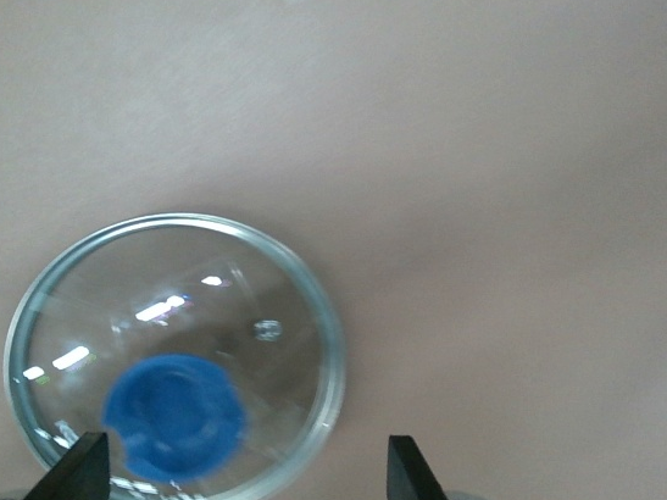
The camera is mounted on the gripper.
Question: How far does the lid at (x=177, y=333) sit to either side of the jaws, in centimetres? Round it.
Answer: left 4 cm

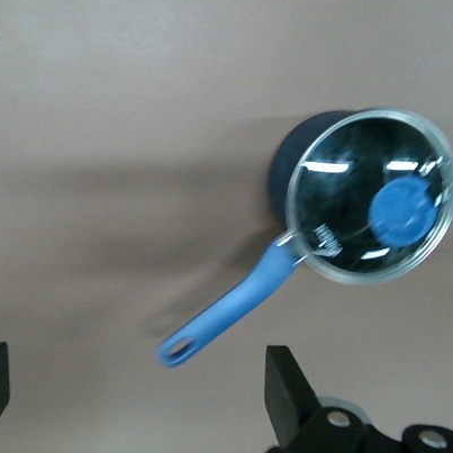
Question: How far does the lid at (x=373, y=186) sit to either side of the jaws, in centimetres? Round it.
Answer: right 20 cm

